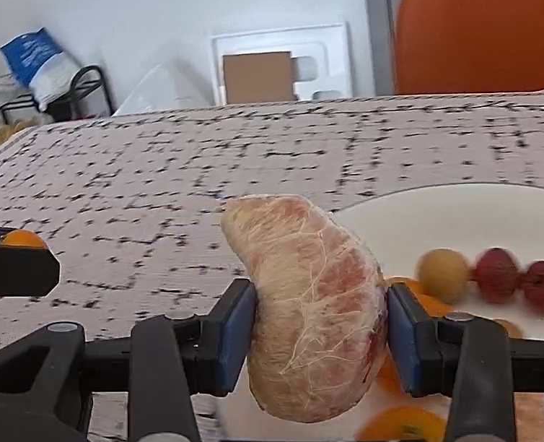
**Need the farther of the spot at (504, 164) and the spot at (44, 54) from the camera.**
The spot at (44, 54)

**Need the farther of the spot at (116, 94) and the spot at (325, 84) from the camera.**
The spot at (116, 94)

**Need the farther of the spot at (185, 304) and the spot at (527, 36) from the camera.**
The spot at (527, 36)

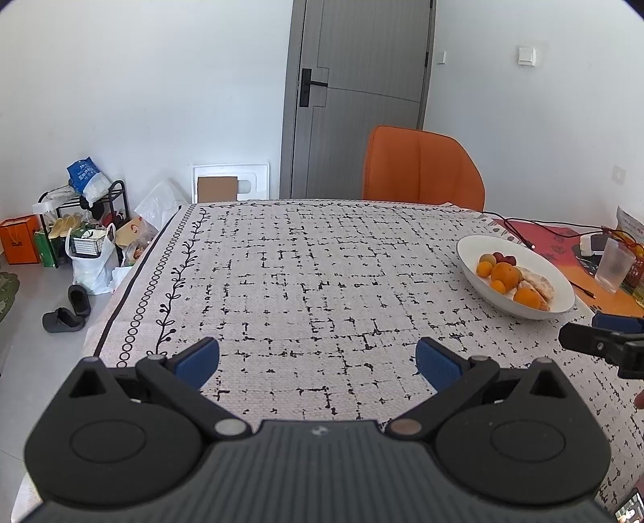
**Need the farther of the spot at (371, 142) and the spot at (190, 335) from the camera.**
The spot at (371, 142)

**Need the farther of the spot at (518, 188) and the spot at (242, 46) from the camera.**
The spot at (242, 46)

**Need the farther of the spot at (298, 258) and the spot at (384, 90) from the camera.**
The spot at (384, 90)

